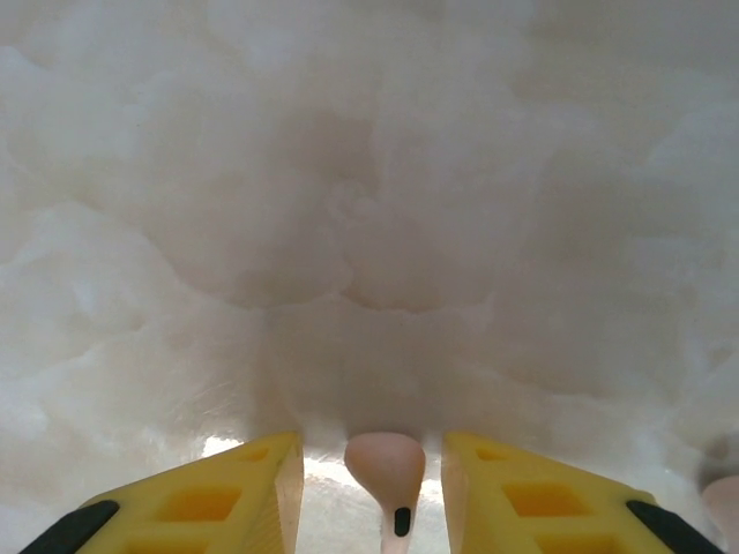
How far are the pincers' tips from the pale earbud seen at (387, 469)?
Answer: 0.004 m.
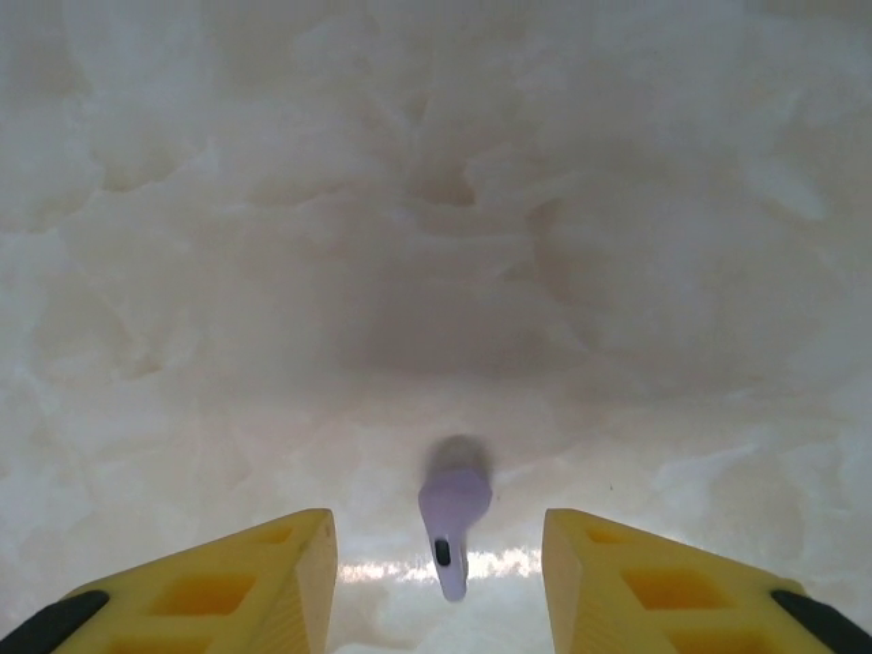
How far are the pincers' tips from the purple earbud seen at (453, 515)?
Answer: 0.023 m.
